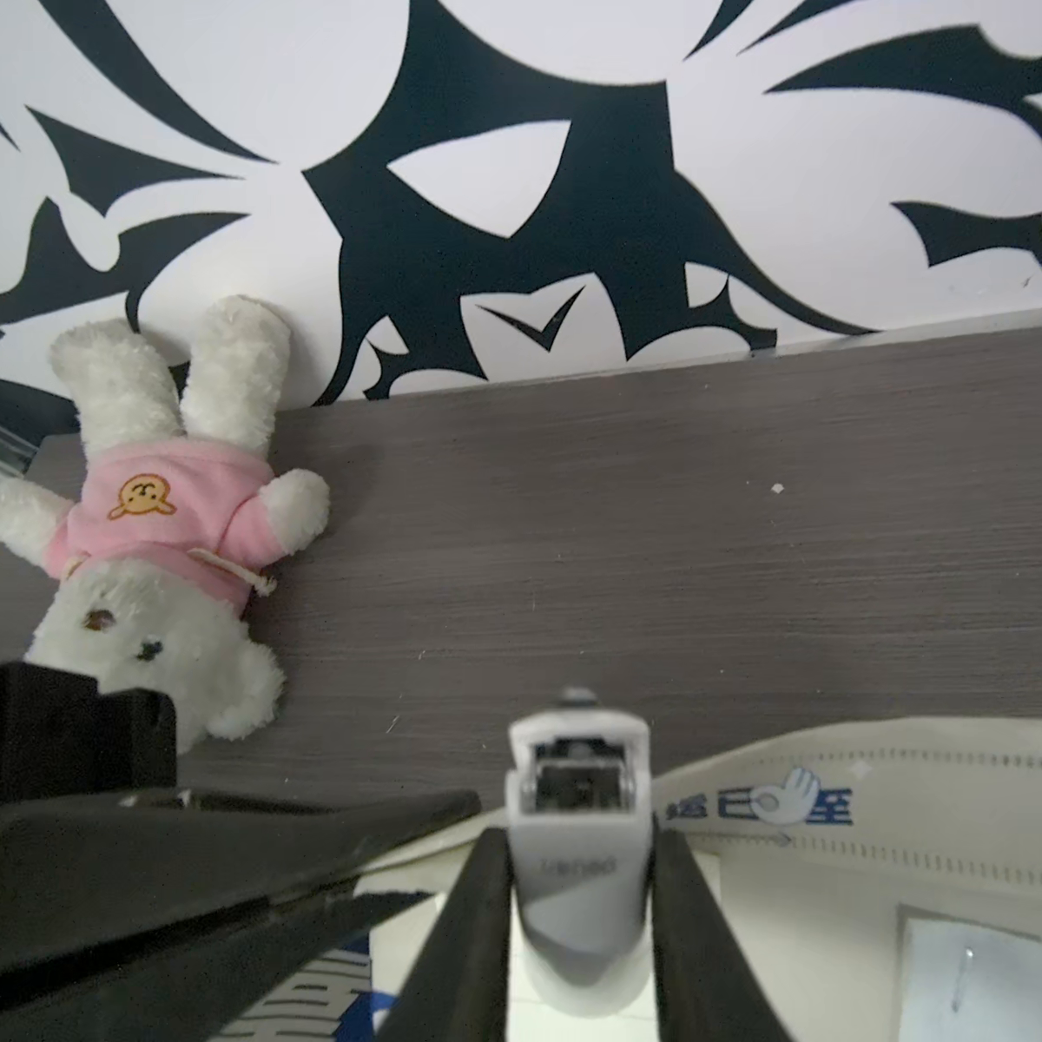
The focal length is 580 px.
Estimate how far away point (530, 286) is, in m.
0.426
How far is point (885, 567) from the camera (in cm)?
35.3
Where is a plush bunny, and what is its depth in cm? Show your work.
Location: (186, 511)
Edge pixels: (110, 322), (211, 734)
Apparent span = √((211 - 110)² + (734 - 322)²) = 424 px
Physical span ≈ 30.9 cm
Distance = focal length · physical span / apparent span = 580 · 30.9 / 424 = 42.3 cm
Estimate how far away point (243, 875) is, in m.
0.102
